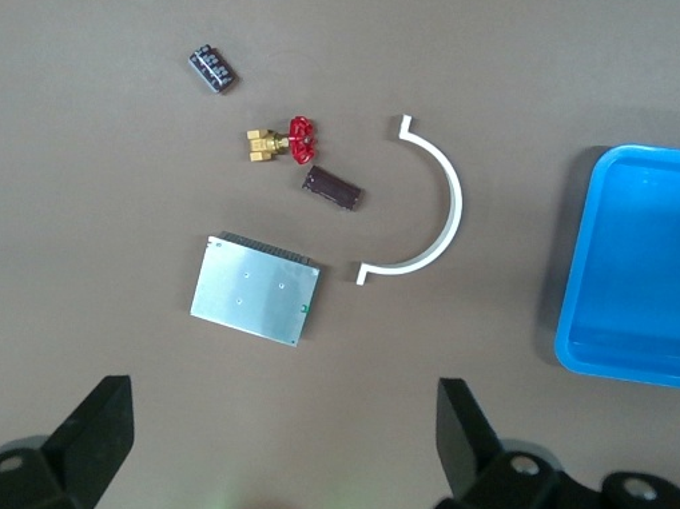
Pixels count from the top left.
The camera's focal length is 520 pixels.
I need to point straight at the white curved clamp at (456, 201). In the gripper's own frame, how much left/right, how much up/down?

16.3 centimeters right / 3.6 centimeters up

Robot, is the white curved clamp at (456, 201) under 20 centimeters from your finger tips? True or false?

false

